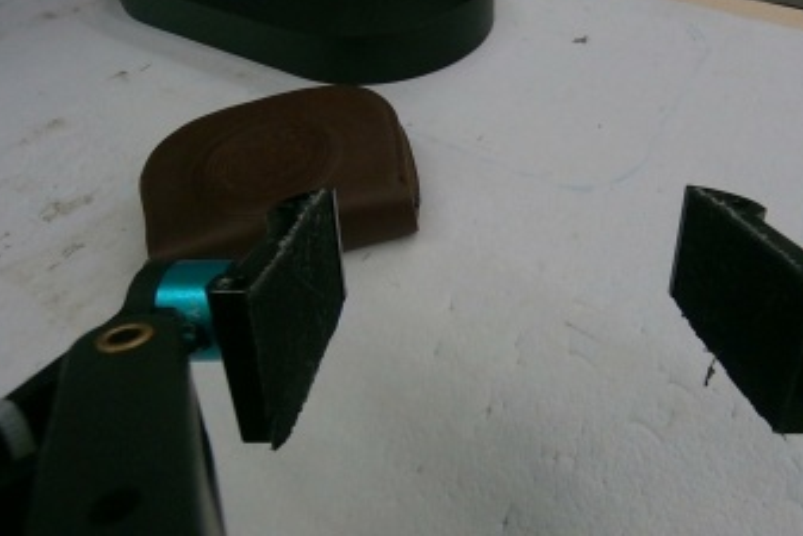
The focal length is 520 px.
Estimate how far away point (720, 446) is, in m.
0.155
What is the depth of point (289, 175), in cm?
19.9
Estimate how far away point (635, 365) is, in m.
0.173
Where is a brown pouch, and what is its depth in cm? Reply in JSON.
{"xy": [318, 136], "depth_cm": 21.3}
